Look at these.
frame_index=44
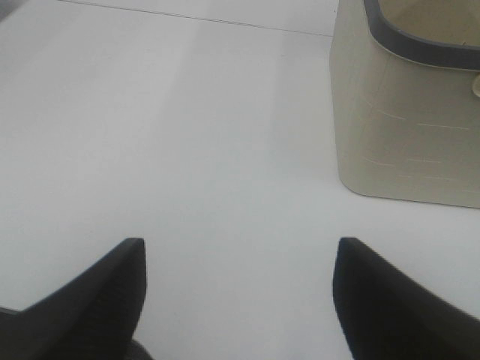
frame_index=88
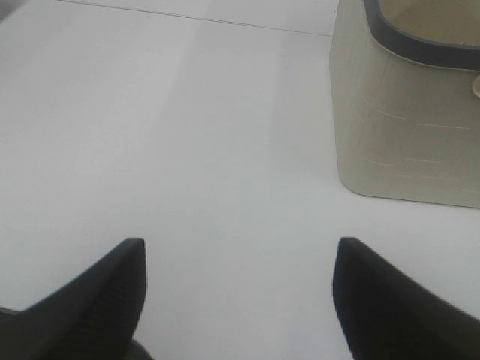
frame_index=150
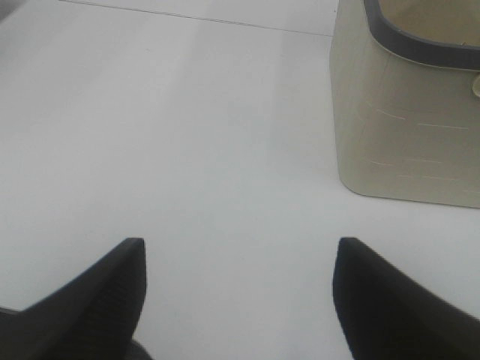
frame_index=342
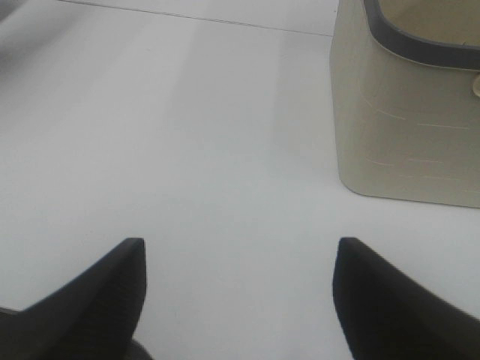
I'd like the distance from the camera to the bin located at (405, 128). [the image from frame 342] 352 millimeters or so.
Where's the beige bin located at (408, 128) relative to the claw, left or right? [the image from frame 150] I'm going with right.
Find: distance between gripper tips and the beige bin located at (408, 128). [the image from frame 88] 287 millimeters, roughly.
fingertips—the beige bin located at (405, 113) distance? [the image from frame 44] It's 277 millimeters.
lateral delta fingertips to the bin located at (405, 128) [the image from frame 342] Around 159 millimeters to the right.
